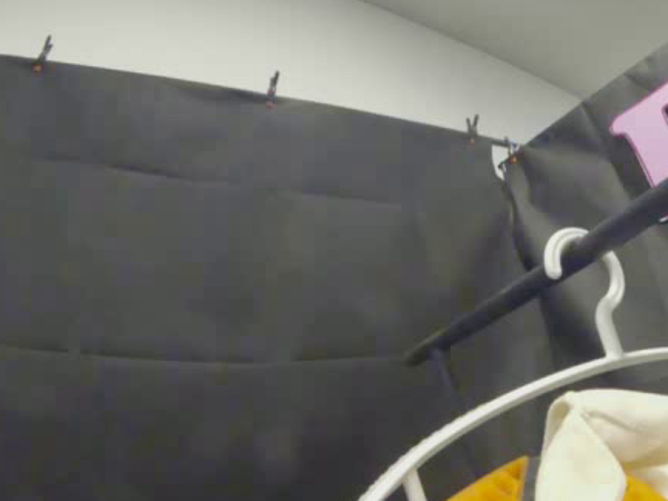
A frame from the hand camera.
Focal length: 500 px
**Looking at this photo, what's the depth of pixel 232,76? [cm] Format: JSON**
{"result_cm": 126.8}

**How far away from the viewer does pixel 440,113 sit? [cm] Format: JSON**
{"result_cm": 152.4}

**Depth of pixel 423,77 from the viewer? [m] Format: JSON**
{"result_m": 1.615}

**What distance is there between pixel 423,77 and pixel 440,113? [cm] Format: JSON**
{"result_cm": 20.3}

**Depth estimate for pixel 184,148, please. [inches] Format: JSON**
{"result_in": 39.4}

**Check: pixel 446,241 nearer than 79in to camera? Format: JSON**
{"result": true}

